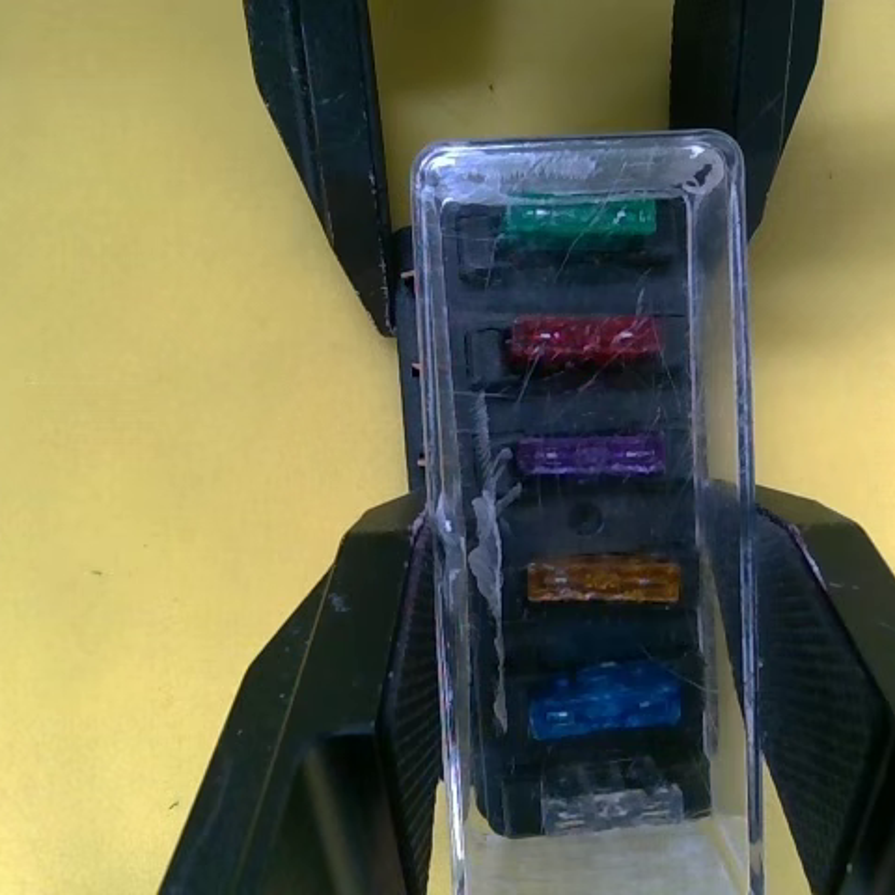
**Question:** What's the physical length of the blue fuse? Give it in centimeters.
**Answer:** About 1.9 centimeters

